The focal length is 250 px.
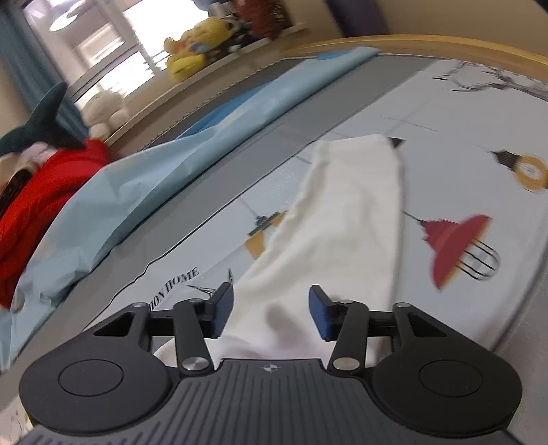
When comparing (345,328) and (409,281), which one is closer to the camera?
(345,328)

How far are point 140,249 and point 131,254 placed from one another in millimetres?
24

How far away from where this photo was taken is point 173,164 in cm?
44.9

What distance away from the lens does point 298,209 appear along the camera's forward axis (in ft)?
0.838

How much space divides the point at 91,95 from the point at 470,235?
207.4 centimetres

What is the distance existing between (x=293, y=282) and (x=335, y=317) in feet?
0.349

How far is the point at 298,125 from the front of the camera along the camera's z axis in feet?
1.291

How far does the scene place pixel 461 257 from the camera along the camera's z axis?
0.143 metres

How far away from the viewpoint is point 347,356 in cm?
6.0

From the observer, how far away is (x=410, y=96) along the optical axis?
310 mm

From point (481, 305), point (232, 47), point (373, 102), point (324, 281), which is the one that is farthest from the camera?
point (232, 47)

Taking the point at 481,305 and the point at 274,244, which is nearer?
the point at 481,305

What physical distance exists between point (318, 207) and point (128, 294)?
0.265 meters

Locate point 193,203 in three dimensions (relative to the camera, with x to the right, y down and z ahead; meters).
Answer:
(-0.119, -0.042, 0.375)

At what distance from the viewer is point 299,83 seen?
513mm

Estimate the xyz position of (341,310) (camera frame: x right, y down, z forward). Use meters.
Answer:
(0.026, 0.030, 0.093)

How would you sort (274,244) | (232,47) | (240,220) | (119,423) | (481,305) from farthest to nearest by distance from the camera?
(232,47), (240,220), (274,244), (481,305), (119,423)

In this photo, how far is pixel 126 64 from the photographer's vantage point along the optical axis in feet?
4.367

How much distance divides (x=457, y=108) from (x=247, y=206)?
0.307 metres

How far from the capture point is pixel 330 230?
0.217 meters

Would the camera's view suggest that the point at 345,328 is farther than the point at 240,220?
No

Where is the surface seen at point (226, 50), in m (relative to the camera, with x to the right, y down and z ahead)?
(-0.204, -0.815, 0.939)

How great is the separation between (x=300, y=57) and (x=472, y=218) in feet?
3.229
